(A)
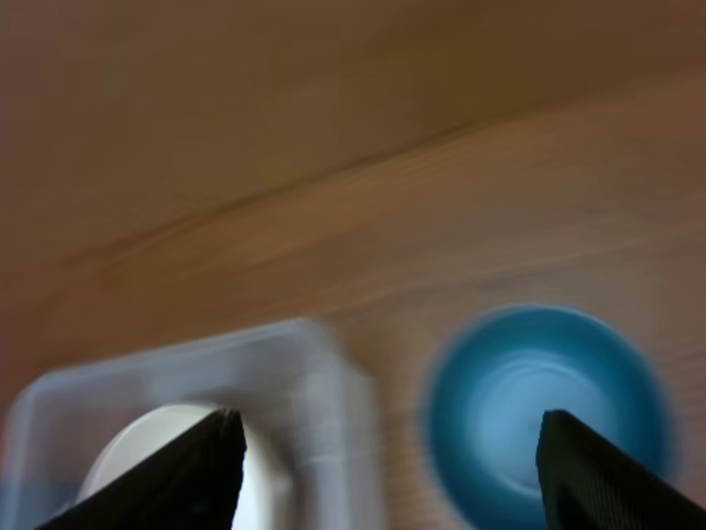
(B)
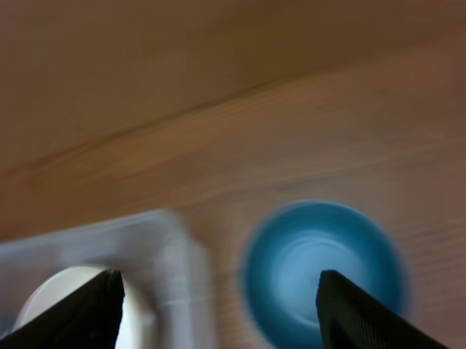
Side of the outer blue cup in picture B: right.
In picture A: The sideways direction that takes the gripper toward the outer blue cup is right.
